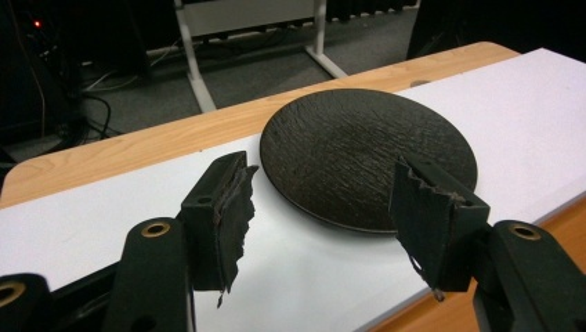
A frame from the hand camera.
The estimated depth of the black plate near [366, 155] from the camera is 30.7 cm.
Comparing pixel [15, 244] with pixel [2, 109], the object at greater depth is pixel [2, 109].
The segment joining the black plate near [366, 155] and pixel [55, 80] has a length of 147.2 cm.
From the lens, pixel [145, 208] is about 27.2 cm away.
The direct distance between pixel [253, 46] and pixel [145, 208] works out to 198.4 cm.
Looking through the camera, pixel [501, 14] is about 118.1 cm away.
